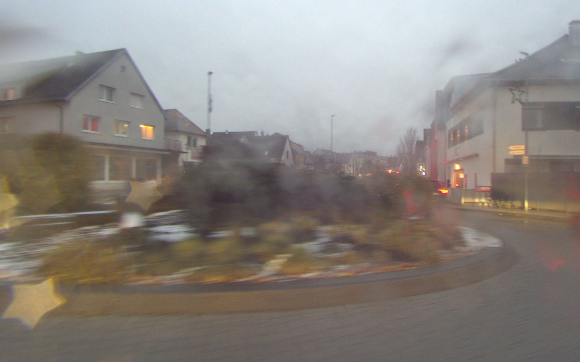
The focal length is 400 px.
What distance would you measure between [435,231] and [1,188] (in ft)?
26.2

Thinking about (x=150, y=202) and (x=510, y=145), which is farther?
(x=510, y=145)

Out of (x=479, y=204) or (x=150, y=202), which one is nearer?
(x=150, y=202)

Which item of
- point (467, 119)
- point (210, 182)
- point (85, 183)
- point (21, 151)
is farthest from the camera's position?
point (467, 119)

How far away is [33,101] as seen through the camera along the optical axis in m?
34.9

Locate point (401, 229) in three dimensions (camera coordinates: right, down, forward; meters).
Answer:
(1.86, 0.78, 6.53)

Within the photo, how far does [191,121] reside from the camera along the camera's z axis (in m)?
48.8

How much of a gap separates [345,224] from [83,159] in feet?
19.0

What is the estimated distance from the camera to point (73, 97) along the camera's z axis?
33483mm

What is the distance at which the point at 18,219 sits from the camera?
6848 millimetres

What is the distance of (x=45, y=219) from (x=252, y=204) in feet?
13.7

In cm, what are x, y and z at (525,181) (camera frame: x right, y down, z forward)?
(1290, 2, 2093)

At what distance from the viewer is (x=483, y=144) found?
24666 mm

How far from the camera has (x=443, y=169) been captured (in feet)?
126

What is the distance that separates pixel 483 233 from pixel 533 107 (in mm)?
19387

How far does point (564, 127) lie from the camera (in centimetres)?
2315

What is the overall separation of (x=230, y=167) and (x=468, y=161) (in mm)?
27174

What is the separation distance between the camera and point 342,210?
752 cm

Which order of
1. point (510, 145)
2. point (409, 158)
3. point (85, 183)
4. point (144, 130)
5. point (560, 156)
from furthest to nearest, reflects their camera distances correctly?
point (409, 158) → point (144, 130) → point (560, 156) → point (510, 145) → point (85, 183)

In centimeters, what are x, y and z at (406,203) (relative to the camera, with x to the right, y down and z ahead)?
(326, 61, 1086)

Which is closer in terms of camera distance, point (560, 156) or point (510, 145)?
point (510, 145)

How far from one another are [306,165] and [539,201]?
57.4 feet

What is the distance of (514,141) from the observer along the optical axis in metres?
21.3
